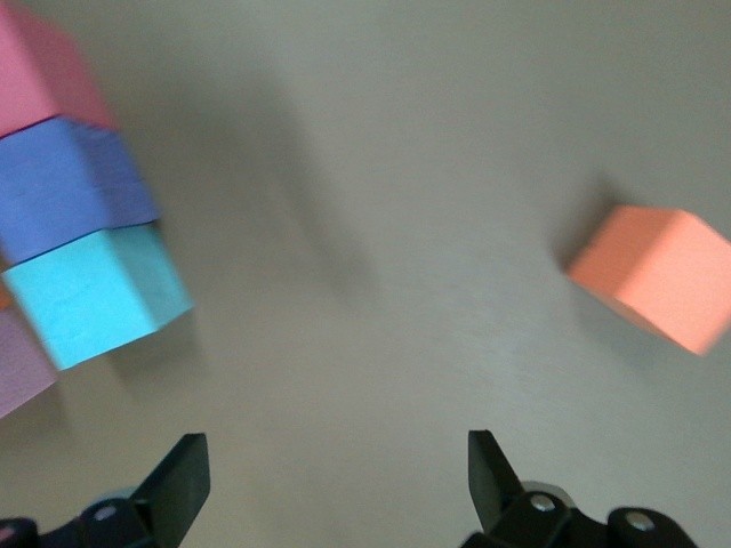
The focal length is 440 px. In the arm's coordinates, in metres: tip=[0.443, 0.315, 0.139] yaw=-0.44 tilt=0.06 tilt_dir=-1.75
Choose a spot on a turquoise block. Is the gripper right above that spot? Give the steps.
Turquoise block: at (107, 288)
Where the gripper would land: (347, 327)
Error right in the picture ≈ -0.125 m
Error up in the picture ≈ 0.042 m
Picture right, in the arm's axes = (cos(yaw), sin(yaw)) = (cos(-0.44), sin(-0.44)) = (0.905, -0.426)
Picture up, in the arm's axes = (-sin(yaw), cos(yaw)) = (0.426, 0.905)
Move = error right · picture right + error up · picture up = -0.125 · (0.905, -0.426) + 0.042 · (0.426, 0.905) = (-0.095, 0.091) m
Target = tip + move = (0.443, 0.315) + (-0.095, 0.091) = (0.348, 0.406) m
Length of the move = √((-0.095)² + 0.091²) = 0.132 m
Lined up (within 0.02 m)? 0.132 ≥ 0.02, so no
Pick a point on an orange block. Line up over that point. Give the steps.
Orange block: at (656, 265)
Where the gripper would land: (347, 327)
Error right in the picture ≈ 0.174 m
Error up in the picture ≈ 0.050 m
Picture right, in the arm's axes = (cos(yaw), sin(yaw)) = (cos(-0.44), sin(-0.44)) = (0.905, -0.426)
Picture up, in the arm's axes = (-sin(yaw), cos(yaw)) = (0.426, 0.905)
Move = error right · picture right + error up · picture up = 0.174 · (0.905, -0.426) + 0.050 · (0.426, 0.905) = (0.179, -0.029) m
Target = tip + move = (0.443, 0.315) + (0.179, -0.029) = (0.622, 0.286) m
Length of the move = √(0.179² + (-0.029)²) = 0.181 m
Lined up before moving (within 0.02 m)? 0.181 ≥ 0.02, so no
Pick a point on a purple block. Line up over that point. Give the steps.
Purple block: at (26, 371)
Where the gripper would land: (347, 327)
Error right in the picture ≈ -0.207 m
Error up in the picture ≈ -0.020 m
Picture right, in the arm's axes = (cos(yaw), sin(yaw)) = (cos(-0.44), sin(-0.44)) = (0.905, -0.426)
Picture up, in the arm's axes = (-sin(yaw), cos(yaw)) = (0.426, 0.905)
Move = error right · picture right + error up · picture up = -0.207 · (0.905, -0.426) + (-0.020) · (0.426, 0.905) = (-0.196, 0.070) m
Target = tip + move = (0.443, 0.315) + (-0.196, 0.070) = (0.247, 0.385) m
Length of the move = √((-0.196)² + 0.070²) = 0.208 m
Lined up before moving (within 0.02 m)? 0.208 ≥ 0.02, so no
